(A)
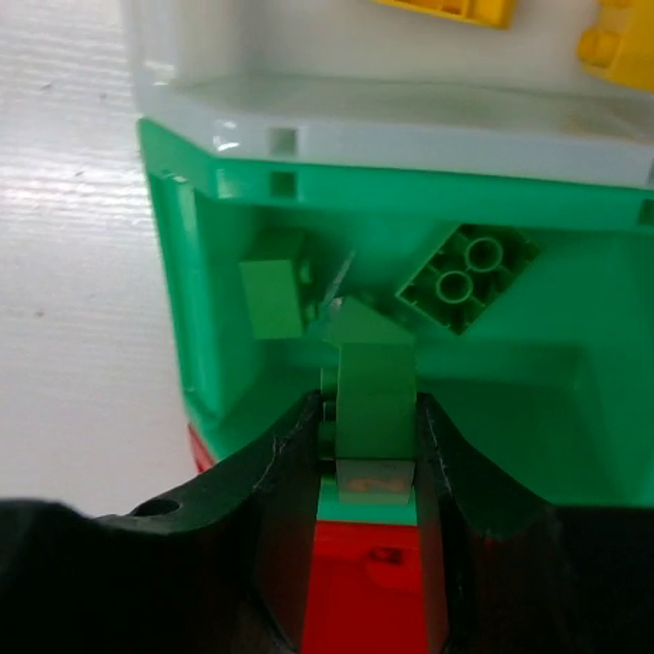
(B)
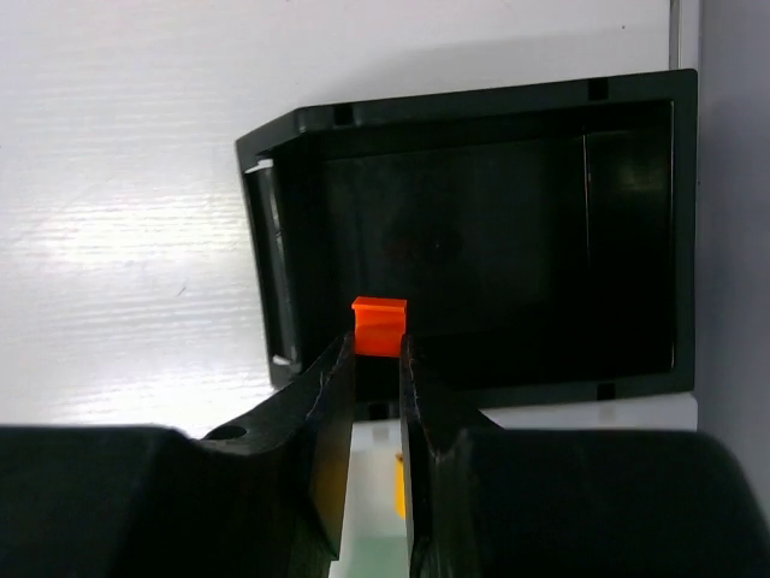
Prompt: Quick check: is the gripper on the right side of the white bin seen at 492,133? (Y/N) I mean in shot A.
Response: N

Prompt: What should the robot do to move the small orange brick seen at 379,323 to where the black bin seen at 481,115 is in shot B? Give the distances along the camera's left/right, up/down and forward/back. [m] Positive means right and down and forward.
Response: [0.036, -0.073, 0.027]

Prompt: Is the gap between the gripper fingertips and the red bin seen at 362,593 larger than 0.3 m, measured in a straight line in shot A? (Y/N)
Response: N

